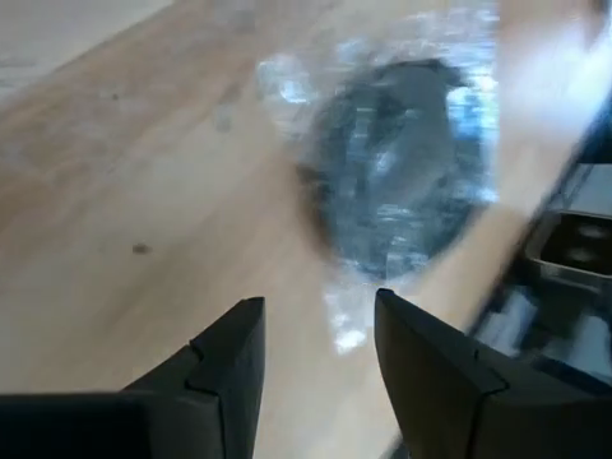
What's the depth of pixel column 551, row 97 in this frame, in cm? 25.0 centimeters
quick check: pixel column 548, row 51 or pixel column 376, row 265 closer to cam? pixel column 376, row 265
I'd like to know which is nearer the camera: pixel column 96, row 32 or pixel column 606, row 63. pixel column 96, row 32
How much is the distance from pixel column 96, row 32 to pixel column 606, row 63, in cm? 33.8 centimeters
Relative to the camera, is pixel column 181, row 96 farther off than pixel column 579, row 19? no
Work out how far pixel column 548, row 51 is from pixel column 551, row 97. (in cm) 2.6 centimeters
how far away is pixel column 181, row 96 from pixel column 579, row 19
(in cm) 26.8 centimeters
